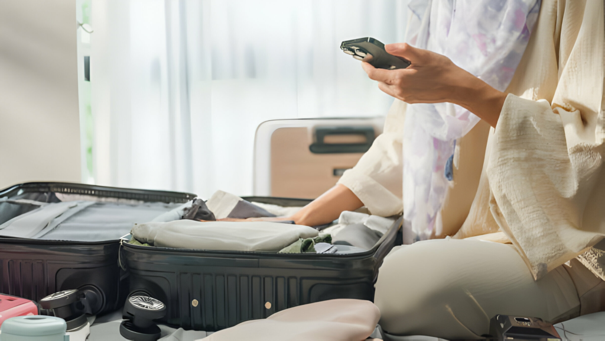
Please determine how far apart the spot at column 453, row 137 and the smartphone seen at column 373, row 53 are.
9.7 in
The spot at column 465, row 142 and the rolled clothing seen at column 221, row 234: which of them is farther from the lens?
the spot at column 465, row 142
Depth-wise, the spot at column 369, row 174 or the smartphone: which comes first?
the smartphone
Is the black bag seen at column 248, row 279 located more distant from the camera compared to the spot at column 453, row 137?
no
